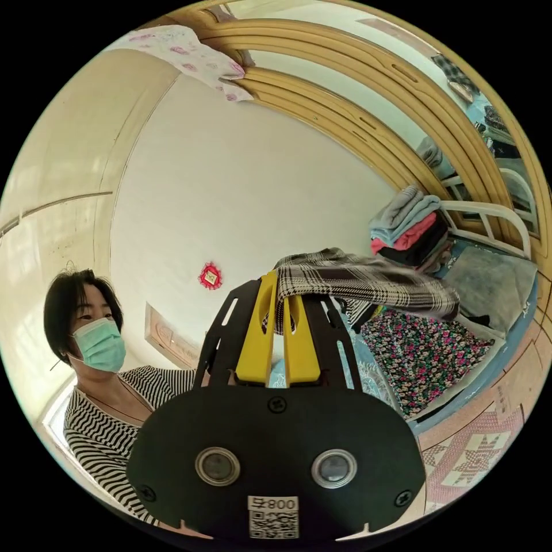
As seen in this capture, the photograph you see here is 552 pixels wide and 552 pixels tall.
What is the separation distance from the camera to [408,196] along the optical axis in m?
0.436
